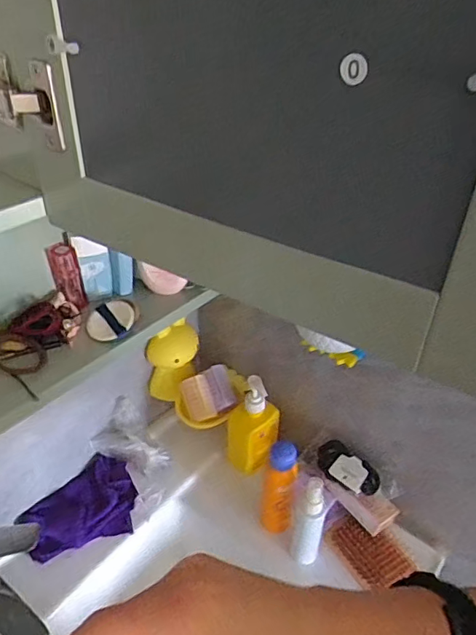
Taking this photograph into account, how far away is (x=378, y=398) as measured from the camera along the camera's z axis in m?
0.681

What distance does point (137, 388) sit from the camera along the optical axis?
79.9 centimetres

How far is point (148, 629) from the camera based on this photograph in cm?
21.2

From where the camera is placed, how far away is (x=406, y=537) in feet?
2.420

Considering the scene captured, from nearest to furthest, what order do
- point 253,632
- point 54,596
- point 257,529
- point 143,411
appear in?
point 253,632 < point 54,596 < point 257,529 < point 143,411

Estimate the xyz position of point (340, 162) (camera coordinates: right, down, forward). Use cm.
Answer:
(6.7, -10.2, 32.7)

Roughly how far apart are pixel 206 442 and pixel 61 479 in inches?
9.10

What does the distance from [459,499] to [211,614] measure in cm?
56.6

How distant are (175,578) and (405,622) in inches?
5.25

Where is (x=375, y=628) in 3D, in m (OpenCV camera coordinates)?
(0.070, 0.158, 0.255)

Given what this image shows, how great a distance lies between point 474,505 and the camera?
664 millimetres

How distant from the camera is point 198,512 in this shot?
75.4 cm

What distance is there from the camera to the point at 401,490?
0.721 meters

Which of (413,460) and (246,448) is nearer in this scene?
(413,460)

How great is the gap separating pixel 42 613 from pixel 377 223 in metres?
0.645

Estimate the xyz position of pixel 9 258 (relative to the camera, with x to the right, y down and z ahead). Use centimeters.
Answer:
(-24.5, -6.4, 53.6)

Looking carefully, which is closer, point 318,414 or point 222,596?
point 222,596

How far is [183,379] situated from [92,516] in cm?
23.6

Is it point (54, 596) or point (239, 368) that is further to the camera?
point (239, 368)

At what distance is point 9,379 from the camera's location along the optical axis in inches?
19.24

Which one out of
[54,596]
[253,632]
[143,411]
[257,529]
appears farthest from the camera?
[143,411]

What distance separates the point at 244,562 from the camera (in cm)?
71.1

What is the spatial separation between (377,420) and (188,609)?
0.530 meters
